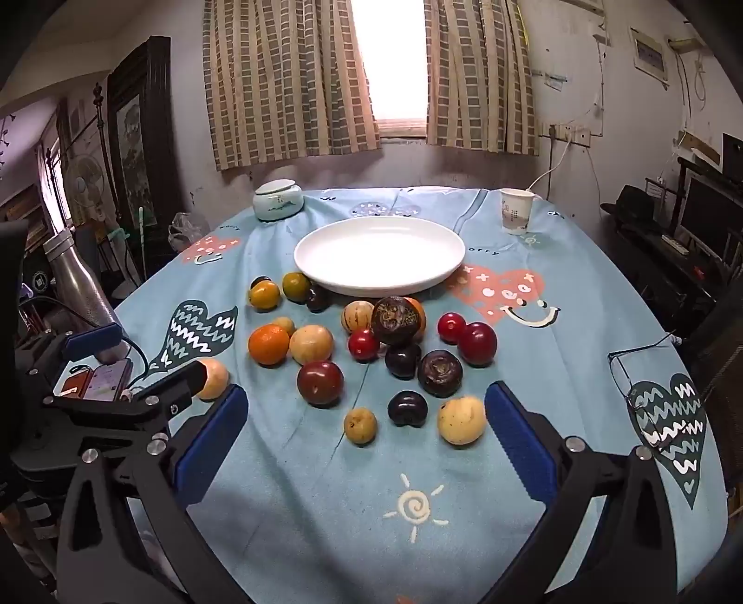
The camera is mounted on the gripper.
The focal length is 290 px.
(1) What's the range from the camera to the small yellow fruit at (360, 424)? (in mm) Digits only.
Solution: 199
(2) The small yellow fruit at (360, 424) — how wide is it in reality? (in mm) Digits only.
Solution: 25
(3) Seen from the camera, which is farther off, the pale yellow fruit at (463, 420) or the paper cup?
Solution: paper cup
